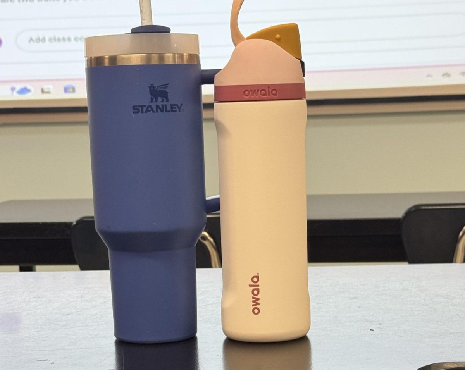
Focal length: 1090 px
The actual length of the tumbler lid at pixel (142, 42) is close to 10 centimeters.
The image puts the yellow flip lid at pixel (282, 37) at a depth of 95 centimeters.
Edge to edge, the blue stanley tumbler spans 9 centimeters.
Measured end to end, the red lid band is approximately 8 centimeters.
Judging by eye, the tumbler lid at pixel (142, 42) is 93 centimeters from the camera.
